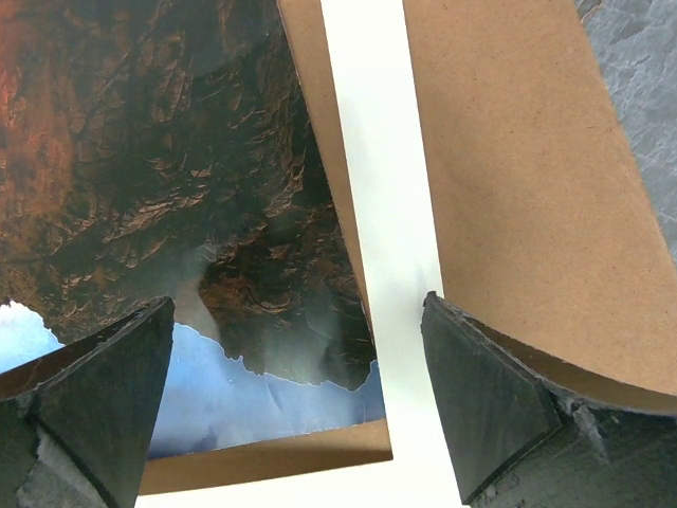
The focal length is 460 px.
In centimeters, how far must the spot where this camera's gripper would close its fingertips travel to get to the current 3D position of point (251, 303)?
2.5

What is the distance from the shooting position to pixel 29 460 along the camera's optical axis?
0.217 feet

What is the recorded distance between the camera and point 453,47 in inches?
5.85

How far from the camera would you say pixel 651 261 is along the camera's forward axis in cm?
15.0

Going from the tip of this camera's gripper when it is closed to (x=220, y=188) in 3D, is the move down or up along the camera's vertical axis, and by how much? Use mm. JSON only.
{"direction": "up", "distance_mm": 41}

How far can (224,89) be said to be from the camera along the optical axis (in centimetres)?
15.9

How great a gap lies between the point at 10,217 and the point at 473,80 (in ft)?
0.600

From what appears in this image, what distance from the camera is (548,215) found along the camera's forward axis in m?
0.151

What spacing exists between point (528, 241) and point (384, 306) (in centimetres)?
5.1

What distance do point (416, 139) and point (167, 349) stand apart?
104mm

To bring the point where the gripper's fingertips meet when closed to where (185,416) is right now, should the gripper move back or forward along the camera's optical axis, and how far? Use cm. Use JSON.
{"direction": "forward", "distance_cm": 2.6}

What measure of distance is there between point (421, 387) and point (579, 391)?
8.7cm

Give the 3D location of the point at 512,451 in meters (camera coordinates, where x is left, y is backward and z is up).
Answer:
(-0.033, -0.088, -0.037)

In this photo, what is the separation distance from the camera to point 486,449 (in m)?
0.101

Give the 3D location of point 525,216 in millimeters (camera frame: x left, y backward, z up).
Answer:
(-60, -152, 12)

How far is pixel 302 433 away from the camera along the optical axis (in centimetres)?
17.0

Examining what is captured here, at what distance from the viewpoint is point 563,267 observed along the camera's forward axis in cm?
15.3

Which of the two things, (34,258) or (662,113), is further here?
(34,258)

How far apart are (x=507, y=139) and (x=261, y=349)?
0.363 ft

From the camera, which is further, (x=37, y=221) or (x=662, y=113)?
(x=37, y=221)

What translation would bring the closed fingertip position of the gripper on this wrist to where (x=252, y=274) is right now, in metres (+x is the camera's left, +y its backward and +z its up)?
(0.018, -0.016, 0.010)

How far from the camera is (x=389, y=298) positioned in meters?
0.158

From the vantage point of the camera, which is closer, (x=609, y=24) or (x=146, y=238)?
(x=609, y=24)

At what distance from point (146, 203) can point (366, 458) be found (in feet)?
0.406

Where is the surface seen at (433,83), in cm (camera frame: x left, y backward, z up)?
(-3.0, -15.0, 5.5)
